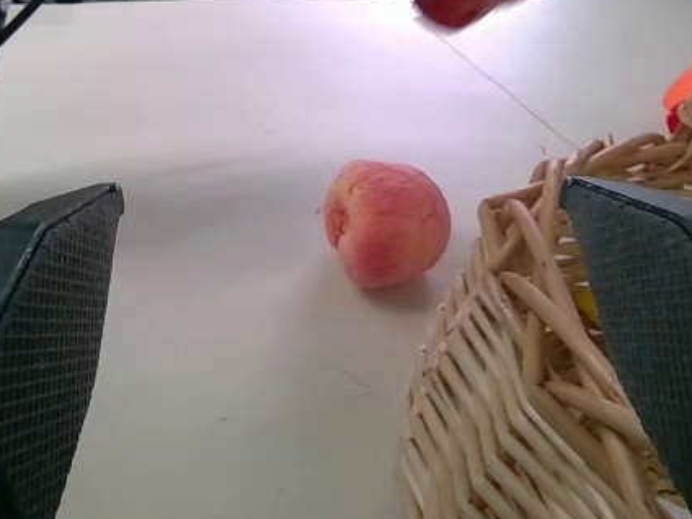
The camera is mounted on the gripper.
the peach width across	5.9 cm
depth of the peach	28.2 cm
